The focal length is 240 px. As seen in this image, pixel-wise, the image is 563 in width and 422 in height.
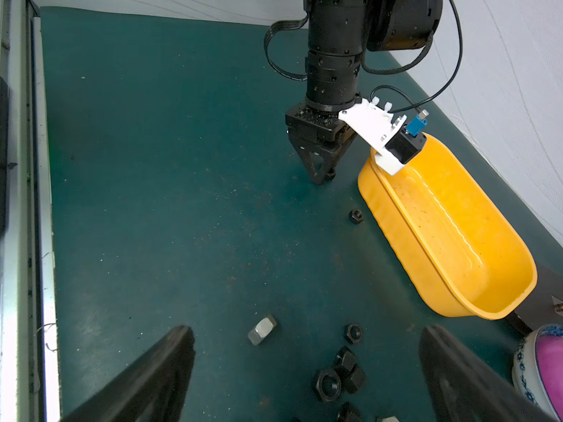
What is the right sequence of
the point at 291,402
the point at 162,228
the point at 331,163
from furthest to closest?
the point at 331,163
the point at 162,228
the point at 291,402

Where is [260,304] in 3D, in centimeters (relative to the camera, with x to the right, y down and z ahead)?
(-2.1, 9.1, 25.4)

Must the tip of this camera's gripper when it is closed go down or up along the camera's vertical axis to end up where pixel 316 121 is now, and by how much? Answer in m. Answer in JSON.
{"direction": "up", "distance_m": 0.146}

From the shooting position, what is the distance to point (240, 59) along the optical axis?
1.534 feet

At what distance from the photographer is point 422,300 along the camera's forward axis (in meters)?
0.304

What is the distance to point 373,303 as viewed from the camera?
0.285 metres

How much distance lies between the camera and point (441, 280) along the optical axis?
26.0cm

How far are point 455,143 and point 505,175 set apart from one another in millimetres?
120

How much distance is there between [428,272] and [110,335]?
327 mm

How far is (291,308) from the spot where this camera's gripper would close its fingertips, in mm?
171

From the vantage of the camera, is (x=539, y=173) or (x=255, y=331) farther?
(x=539, y=173)

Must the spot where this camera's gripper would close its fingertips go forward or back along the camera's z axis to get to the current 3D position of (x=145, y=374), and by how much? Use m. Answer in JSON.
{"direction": "back", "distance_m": 0.021}

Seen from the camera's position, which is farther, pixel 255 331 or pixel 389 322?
pixel 389 322

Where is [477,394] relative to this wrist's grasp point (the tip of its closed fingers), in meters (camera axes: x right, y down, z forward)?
(0.047, 0.000, -0.032)

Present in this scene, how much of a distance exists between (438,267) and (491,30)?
50.3 cm

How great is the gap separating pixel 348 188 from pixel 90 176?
0.330 metres

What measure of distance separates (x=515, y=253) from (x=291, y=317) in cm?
32.1

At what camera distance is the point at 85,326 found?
8.45 inches

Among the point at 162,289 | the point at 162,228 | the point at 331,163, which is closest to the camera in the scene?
the point at 162,289

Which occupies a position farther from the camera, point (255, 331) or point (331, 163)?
point (331, 163)

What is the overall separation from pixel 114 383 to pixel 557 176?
672mm

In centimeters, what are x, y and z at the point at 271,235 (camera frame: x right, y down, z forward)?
(-1.1, 2.8, 29.7)

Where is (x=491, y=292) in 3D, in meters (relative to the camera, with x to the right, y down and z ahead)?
(0.295, 0.108, 0.309)

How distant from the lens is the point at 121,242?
253 mm

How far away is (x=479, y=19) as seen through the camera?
0.448 meters

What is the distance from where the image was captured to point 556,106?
1.252 ft

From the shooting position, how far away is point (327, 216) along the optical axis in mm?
333
